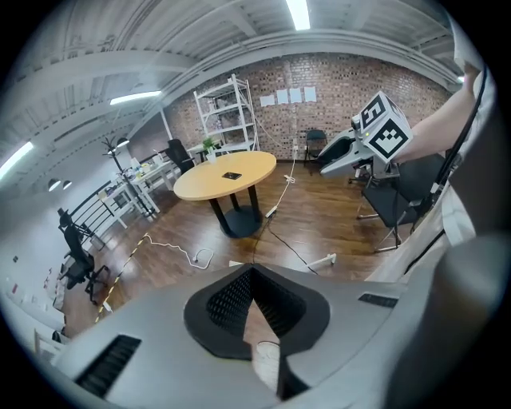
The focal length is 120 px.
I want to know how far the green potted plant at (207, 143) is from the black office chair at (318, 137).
Taking depth into account, the green potted plant at (207, 143) and the black office chair at (318, 137) are 219.4 centimetres apart.
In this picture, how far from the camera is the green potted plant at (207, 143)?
The distance from the camera to the green potted plant at (207, 143) is 117.8 centimetres.
